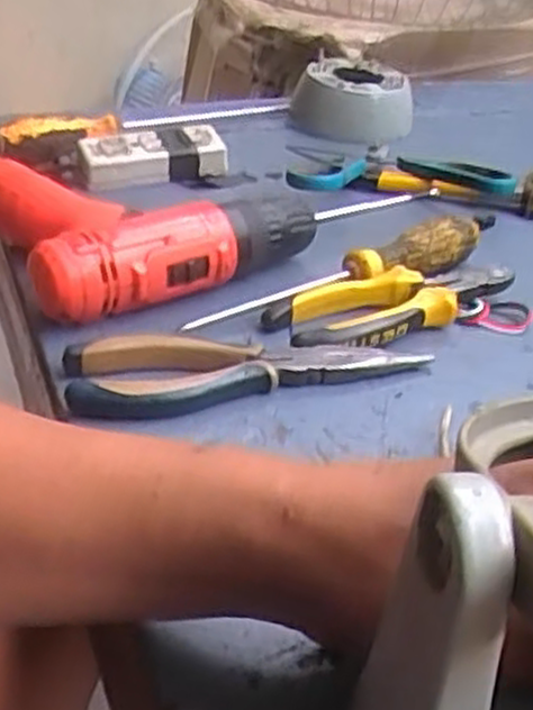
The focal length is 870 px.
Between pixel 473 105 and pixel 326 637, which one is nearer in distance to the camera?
pixel 326 637

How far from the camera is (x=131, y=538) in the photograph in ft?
0.878

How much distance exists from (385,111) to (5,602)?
59.0cm

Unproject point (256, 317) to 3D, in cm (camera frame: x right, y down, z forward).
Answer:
(-0.6, -2.1, 49.9)

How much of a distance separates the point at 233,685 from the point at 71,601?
6.6 cm

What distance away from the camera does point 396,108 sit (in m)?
0.762

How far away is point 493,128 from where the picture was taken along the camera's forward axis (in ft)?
2.854

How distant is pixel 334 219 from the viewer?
1.925 feet

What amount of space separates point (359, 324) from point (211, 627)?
0.692 ft

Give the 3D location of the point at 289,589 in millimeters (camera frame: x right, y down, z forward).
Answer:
(7, 70, 261)

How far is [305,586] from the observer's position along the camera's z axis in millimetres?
257

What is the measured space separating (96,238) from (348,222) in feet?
0.646

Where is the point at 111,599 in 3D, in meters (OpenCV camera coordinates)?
(-0.050, 0.079, 0.279)

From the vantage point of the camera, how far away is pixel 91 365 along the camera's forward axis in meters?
0.452

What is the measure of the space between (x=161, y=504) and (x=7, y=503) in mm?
50

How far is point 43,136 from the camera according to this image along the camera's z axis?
0.716m

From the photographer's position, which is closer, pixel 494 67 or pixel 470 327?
pixel 470 327

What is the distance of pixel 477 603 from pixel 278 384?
0.933 ft

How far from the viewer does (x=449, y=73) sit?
101.9cm

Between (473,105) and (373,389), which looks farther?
(473,105)

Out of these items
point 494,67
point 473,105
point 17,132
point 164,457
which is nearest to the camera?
point 164,457

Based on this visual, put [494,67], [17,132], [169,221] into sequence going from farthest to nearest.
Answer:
[494,67]
[17,132]
[169,221]

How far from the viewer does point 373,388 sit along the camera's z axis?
0.455m
